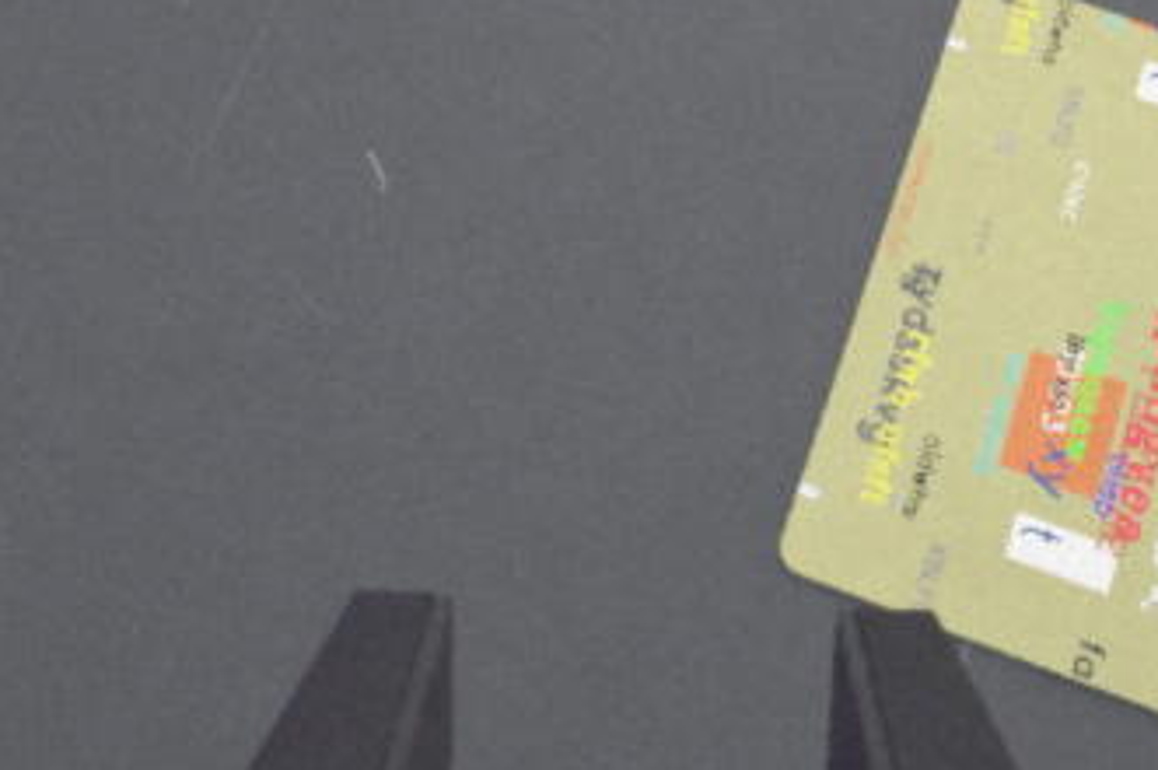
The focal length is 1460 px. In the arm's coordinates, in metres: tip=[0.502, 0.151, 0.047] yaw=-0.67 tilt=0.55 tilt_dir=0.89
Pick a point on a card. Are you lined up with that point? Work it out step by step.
Card: pixel (1075, 344)
Spot straight below the gripper: (638, 674)
Gap right in the image ≈ 0.054 m
Gap up in the image ≈ 0.043 m
Image right, in the arm's axes = (cos(yaw), sin(yaw)) = (cos(-0.67), sin(-0.67)) = (0.784, -0.621)
Image up, in the arm's axes = (-sin(yaw), cos(yaw)) = (0.621, 0.784)
Move = gap right · image right + gap up · image up = 0.054 · (0.784, -0.621) + 0.043 · (0.621, 0.784) = (0.069, 0.000) m
Target = tip + move = (0.502, 0.151) + (0.069, 0.000) = (0.571, 0.151) m
Length of the move = √(0.069² + 0.000²) = 0.069 m
Lined up (within 0.02 m)? 0.069 ≥ 0.02, so no
